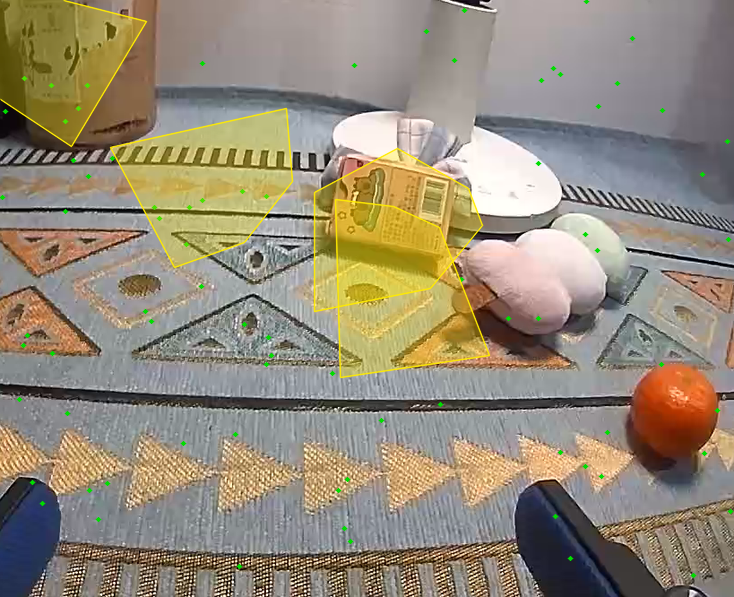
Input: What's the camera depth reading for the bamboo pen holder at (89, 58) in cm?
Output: 28.6 cm
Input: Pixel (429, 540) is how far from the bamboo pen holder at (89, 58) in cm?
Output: 32.0 cm
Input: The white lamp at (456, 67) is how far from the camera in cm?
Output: 34.6 cm
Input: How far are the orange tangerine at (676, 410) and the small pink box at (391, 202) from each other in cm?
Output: 15.9 cm
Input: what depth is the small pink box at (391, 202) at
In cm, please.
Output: 26.3 cm
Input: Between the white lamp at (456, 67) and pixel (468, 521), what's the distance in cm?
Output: 29.0 cm
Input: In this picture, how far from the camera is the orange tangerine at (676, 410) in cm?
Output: 18.7 cm
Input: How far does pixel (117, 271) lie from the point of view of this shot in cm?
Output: 23.1 cm
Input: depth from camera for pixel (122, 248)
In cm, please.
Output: 24.5 cm
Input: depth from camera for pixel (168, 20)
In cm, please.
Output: 36.2 cm
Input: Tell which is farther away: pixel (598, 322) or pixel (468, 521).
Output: pixel (598, 322)
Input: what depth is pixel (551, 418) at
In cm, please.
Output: 20.8 cm
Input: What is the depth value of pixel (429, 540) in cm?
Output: 15.7 cm
